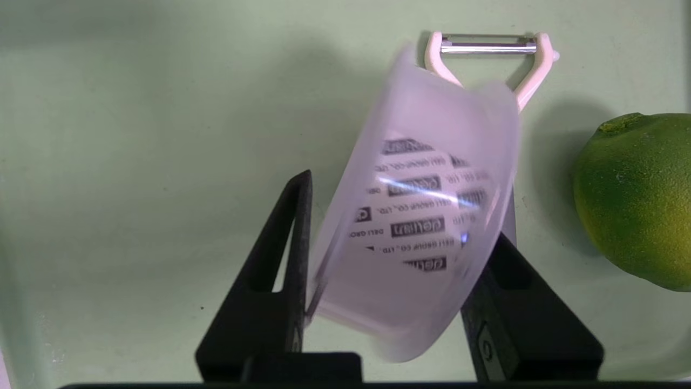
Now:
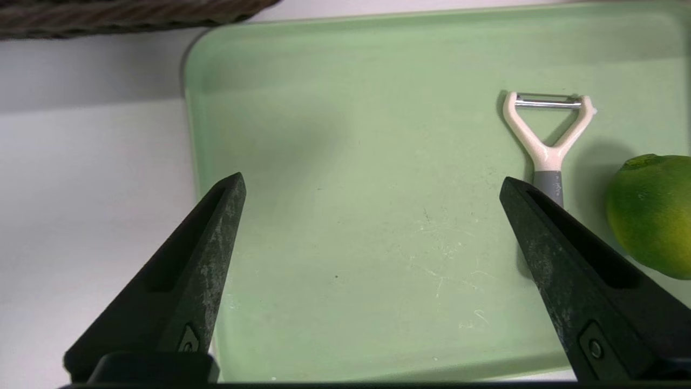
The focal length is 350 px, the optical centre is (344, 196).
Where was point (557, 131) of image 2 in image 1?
[505, 87]
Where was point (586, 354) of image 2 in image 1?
on the gripper
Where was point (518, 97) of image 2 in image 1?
[445, 40]
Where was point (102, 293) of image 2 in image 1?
out of view
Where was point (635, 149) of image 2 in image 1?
[612, 107]
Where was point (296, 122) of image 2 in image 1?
[121, 93]
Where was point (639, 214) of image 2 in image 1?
[618, 204]
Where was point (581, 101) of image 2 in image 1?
[536, 43]
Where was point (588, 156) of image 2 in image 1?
[549, 121]
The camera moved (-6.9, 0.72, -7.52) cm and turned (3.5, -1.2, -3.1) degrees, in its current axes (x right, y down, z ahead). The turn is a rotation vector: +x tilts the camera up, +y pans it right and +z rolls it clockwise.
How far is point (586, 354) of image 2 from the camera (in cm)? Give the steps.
Same point in image 1: it moves with the camera, so can't triangulate
Estimated depth ≈ 8.0 cm
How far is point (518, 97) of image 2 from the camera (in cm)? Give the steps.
Same point in image 1: (445, 40)
Lens distortion: small
Without the rotation = (445, 40) rotated by (-3.5, 1.2, 3.1) degrees = (458, 70)
Shift in x = 458 − 518 = -60 px
Pixels from centre = 458 − 344 = 114 px
Depth = (focal length × move right − pixels from centre × move ahead) ÷ shift = (350 × (-6.9) − 114 × (-7.52)) ÷ (-60) = (-2415 − (-857.28)) ÷ (-60) = -1557.72 ÷ (-60) = 26.0 cm
